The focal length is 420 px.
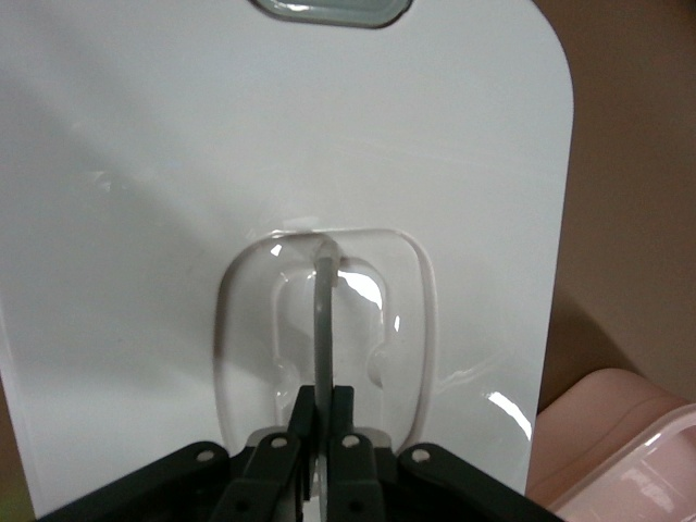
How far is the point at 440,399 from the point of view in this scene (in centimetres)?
21.5

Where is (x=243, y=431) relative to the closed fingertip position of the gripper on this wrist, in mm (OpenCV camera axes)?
(-38, 11, 22)

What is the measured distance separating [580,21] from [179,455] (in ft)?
1.647

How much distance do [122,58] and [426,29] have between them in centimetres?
11.3

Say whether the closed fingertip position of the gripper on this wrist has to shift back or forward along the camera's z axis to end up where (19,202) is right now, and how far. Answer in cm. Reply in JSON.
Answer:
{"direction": "back", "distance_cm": 2.3}

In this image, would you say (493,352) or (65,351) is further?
(493,352)

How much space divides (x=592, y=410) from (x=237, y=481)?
42.5cm

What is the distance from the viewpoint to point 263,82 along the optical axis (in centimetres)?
15.7

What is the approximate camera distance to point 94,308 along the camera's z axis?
0.163m

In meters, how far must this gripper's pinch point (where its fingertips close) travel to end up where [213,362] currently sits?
0.056

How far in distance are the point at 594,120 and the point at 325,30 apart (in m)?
0.384

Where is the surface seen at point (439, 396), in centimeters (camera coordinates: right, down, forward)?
(4.5, 6.7, 21.5)

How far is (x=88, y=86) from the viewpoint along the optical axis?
5.56 inches

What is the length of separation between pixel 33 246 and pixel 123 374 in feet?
0.197

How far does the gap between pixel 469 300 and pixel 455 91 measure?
96mm

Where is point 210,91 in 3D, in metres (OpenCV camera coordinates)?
(-0.051, -0.063, 0.152)

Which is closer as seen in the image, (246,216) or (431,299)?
(246,216)

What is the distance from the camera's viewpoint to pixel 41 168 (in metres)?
0.142

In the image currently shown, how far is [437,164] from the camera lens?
0.611ft

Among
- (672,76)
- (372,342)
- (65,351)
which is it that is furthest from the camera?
(672,76)

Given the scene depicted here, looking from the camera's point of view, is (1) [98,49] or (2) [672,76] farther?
(2) [672,76]

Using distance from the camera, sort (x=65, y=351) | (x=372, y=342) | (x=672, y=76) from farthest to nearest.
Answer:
(x=672, y=76)
(x=372, y=342)
(x=65, y=351)

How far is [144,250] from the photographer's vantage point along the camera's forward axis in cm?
16.5

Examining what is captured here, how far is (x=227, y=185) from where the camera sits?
167 mm

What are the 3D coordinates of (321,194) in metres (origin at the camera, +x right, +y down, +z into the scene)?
(-0.013, -0.030, 0.178)

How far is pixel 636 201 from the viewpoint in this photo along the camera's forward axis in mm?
447

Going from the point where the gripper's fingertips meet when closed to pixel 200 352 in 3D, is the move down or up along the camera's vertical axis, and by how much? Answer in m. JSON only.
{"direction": "up", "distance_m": 0.025}
